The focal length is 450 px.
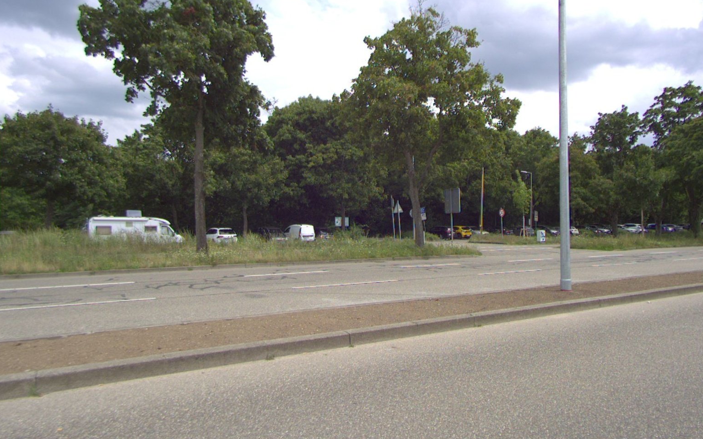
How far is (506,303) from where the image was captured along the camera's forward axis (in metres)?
6.70

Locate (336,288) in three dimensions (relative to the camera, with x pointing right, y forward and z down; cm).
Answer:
(-31, 935, 138)

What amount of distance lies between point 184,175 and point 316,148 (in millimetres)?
12475

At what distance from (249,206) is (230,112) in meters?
24.3

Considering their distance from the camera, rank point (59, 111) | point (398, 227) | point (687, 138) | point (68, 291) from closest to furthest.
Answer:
point (68, 291) → point (59, 111) → point (687, 138) → point (398, 227)

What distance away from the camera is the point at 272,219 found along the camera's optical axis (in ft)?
149

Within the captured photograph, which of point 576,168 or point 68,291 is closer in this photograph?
point 68,291

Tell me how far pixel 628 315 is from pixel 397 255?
13988 millimetres

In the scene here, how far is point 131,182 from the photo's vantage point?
3707 centimetres

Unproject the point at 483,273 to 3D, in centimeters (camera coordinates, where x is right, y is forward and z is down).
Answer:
(358, 1241, 140)

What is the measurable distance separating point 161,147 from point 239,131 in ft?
62.7

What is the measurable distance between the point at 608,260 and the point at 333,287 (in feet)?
39.9

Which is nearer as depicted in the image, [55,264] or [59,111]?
[55,264]

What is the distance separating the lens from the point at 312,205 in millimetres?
47352

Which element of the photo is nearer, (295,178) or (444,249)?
(444,249)

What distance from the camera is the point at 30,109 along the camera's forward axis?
28.9 m

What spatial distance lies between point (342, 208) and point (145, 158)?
18245 mm

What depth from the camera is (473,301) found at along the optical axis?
23.3 ft

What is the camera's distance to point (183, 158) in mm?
40205

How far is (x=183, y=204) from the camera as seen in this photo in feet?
139

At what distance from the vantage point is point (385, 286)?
9.67 meters

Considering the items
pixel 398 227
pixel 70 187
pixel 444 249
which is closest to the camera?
pixel 444 249

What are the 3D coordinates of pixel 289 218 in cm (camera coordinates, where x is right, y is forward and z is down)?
(-651, 4660, -10)
